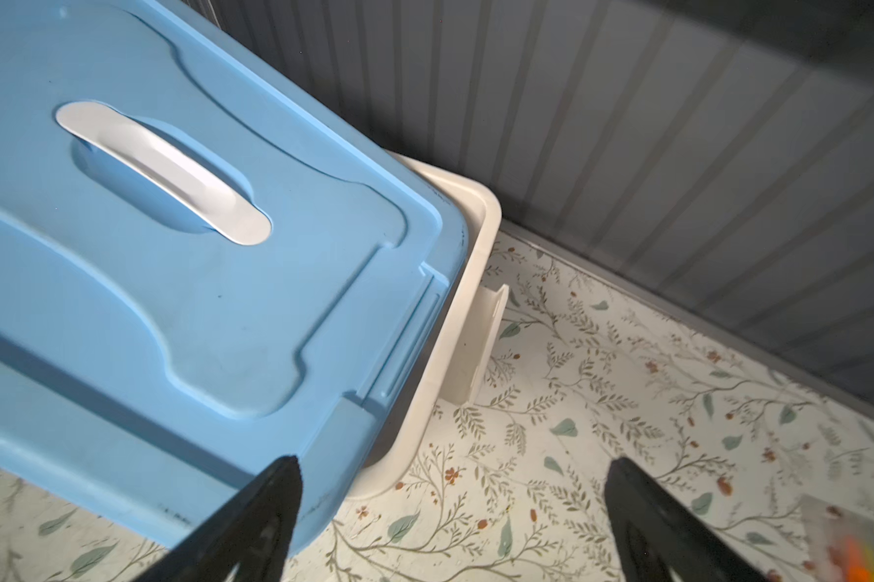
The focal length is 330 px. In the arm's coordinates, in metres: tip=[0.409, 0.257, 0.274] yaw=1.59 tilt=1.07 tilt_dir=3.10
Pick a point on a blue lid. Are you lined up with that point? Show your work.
Blue lid: at (194, 354)
Spot straight below the gripper: (419, 513)
Error right in the image ≈ -0.114 m
Error up in the image ≈ 0.052 m
Image right, in the arm's axes = (cos(yaw), sin(yaw)) = (cos(1.59), sin(1.59)) = (-0.019, 1.000)
Image up, in the arm's axes = (-sin(yaw), cos(yaw)) = (-1.000, -0.019)
Move = error right × image right + error up × image up = -0.114 × (-0.019, 1.000) + 0.052 × (-1.000, -0.019) = (-0.050, -0.115) m
New position = tip + move = (0.409, 0.257) + (-0.050, -0.115) = (0.359, 0.142) m
Distance to move = √((-0.050)² + (-0.115)²) = 0.125 m
Lined up (within 0.02 m)? 0.125 ≥ 0.02, so no
